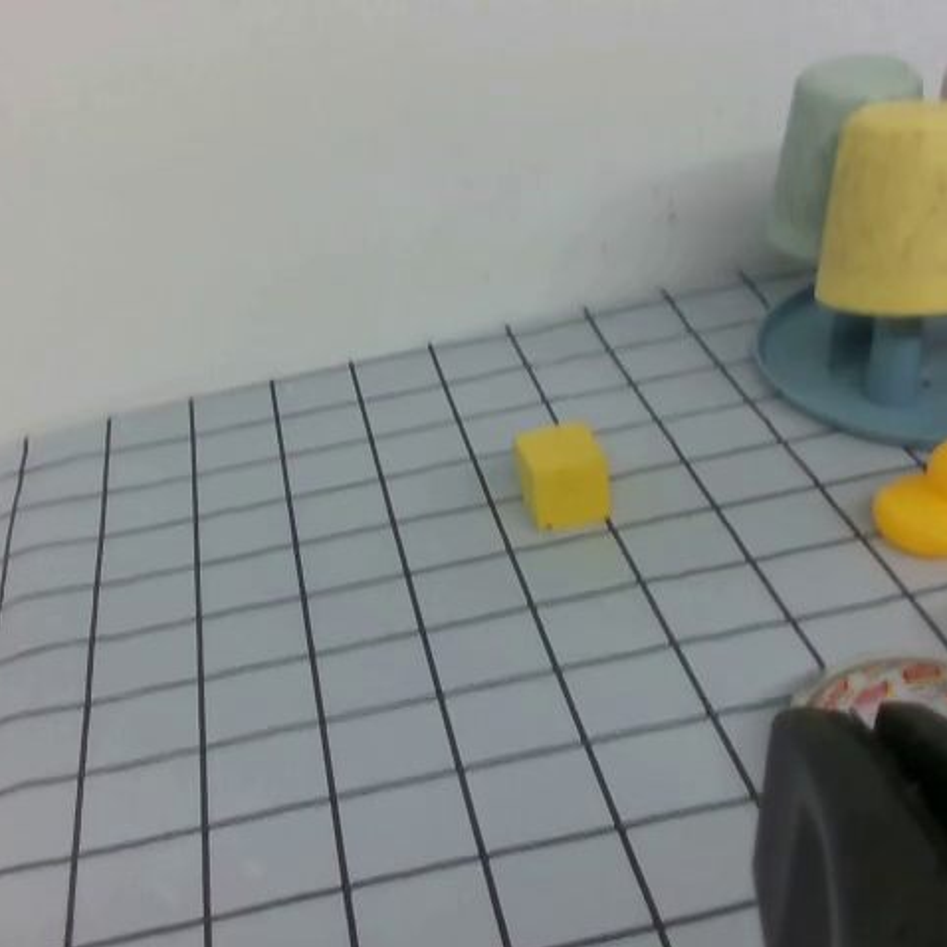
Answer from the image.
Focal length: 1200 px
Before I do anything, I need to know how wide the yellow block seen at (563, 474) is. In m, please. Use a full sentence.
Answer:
To grasp the yellow block seen at (563, 474), the gripper must open about 0.039 m.
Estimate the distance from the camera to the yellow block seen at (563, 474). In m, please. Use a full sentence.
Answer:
The distance between the lens and the yellow block seen at (563, 474) is 0.534 m.
